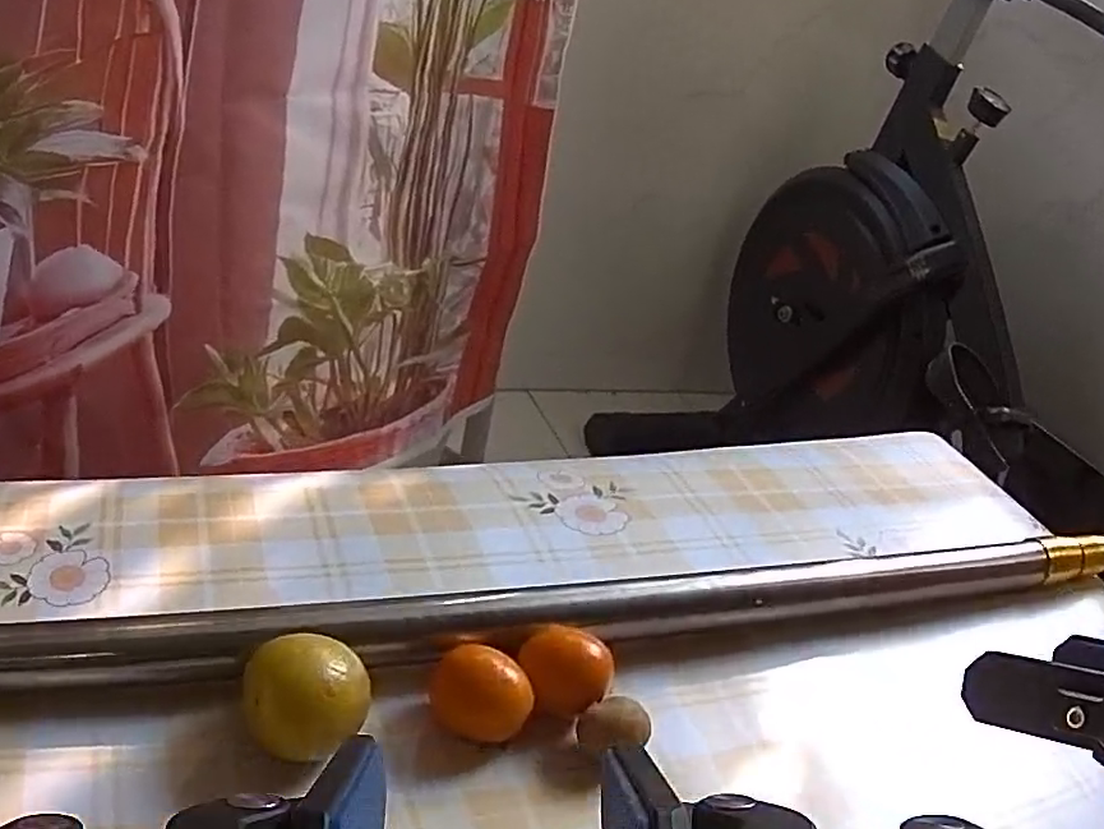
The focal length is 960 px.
If the robot turns its camera a little to the left, does the yellow fruit at column 303, row 681 move toward the middle of the view?
=> yes
Which side of the image is free of the yellow fruit at column 303, row 681, right or left?
=> right
